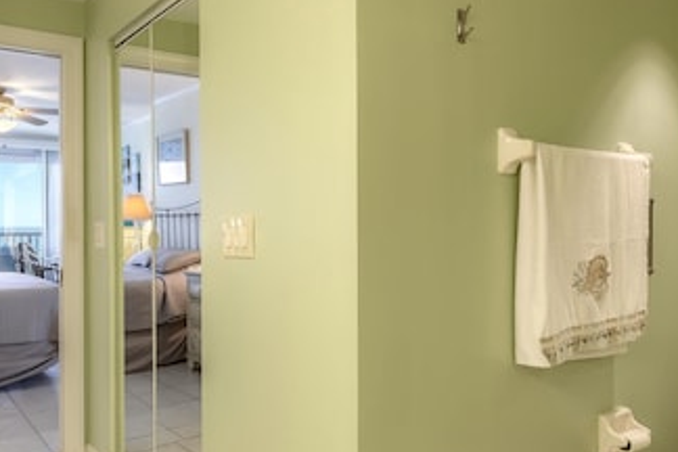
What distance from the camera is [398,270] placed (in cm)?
141

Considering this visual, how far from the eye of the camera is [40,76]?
15.0ft

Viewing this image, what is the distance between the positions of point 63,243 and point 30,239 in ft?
18.4

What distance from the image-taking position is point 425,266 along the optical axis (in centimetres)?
148

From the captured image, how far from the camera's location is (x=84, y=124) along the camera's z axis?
109 inches

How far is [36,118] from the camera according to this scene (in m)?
5.77

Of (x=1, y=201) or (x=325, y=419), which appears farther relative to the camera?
(x=1, y=201)

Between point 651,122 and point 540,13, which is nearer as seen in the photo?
point 540,13

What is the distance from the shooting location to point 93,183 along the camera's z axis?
2696 mm

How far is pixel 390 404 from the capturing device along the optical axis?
140 cm

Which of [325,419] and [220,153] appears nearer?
[325,419]

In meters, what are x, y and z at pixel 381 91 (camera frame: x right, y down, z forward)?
(0.09, -0.31, 1.37)

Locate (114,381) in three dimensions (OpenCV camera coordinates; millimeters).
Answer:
(-1019, 702, 2569)

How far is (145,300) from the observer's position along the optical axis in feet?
8.22

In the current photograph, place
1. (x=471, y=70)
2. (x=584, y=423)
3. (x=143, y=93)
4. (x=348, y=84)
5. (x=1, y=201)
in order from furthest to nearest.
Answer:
(x=1, y=201) > (x=143, y=93) > (x=584, y=423) > (x=471, y=70) > (x=348, y=84)

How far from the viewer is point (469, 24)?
1563 millimetres

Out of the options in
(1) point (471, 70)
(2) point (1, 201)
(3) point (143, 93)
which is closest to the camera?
(1) point (471, 70)

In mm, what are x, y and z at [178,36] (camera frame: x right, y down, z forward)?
(-603, -707, 2145)

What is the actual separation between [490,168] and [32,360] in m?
3.81

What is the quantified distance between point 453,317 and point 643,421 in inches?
41.2

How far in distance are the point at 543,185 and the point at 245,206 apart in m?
0.81

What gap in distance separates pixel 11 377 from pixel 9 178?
441 cm

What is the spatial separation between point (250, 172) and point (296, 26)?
0.42m
